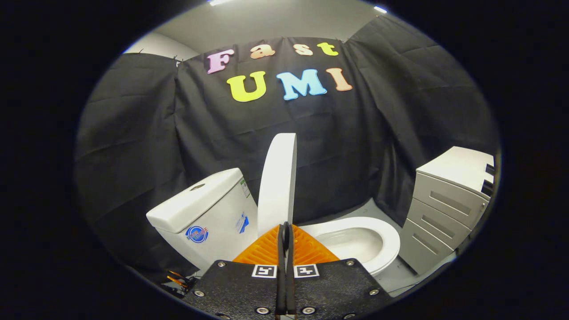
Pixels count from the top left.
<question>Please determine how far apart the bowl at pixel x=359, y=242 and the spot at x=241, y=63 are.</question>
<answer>approx. 1601 mm</answer>
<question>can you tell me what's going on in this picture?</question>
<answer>a fisheye view from a gripper facing a white toilet with its lid up, with black cloth behind it, colorful letters spelling "fast umi" and a set of drawers on the right.</answer>
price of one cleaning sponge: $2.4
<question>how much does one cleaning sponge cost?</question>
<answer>$2.4</answer>
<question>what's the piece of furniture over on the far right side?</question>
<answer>a light grey drawer cabinet</answer>
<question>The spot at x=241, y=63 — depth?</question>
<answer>approx. 927 mm</answer>
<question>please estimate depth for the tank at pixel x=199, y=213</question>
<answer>approx. 229 mm</answer>
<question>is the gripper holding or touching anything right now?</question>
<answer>it doesn't look like it's holding anything, as the orange fingers seem to be closed with nothing between them.</answer>
